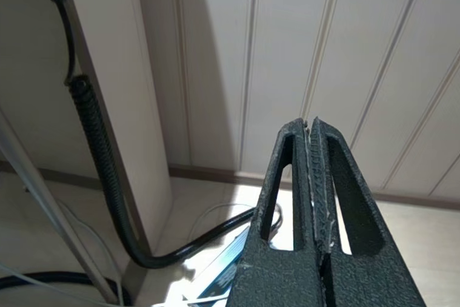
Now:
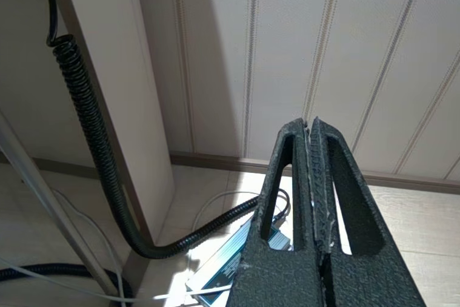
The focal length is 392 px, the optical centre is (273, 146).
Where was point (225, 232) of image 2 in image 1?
[220, 243]
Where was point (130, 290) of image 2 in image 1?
[129, 299]
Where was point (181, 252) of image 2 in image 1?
[178, 262]
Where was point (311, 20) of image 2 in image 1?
[304, 50]
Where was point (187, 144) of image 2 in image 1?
[185, 157]
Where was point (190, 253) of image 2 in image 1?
[186, 263]
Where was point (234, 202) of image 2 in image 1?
[230, 214]
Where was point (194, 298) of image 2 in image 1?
[190, 306]
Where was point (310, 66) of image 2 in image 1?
[302, 91]
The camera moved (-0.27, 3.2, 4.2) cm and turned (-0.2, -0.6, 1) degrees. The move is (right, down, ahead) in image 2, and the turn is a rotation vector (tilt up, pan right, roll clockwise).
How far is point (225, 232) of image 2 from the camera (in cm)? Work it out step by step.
Same point in image 1: (220, 243)
Lens distortion: small
With the camera's turn undone = (220, 243) rotated by (0.2, 0.6, -1) degrees = (226, 242)
Shift in y = 242 - 232 = 10 px
Pixels from centre = 242 - 146 = 96 px
Depth = (focal length · move down - pixels from centre · move ahead) / shift = (392 · 3.2 - 96 · 4.2) / 10 = (1254.4 - 403.2) / 10 = 851.2 / 10 = 85.1 cm
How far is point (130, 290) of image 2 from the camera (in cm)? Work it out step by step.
Same point in image 1: (129, 299)
Lens distortion: small
With the camera's turn undone = (129, 299) rotated by (0.2, 0.6, -1) degrees = (136, 299)
Shift in y = 299 - 290 = 9 px, too small to triangulate
Estimated depth ≈ 73.7 cm
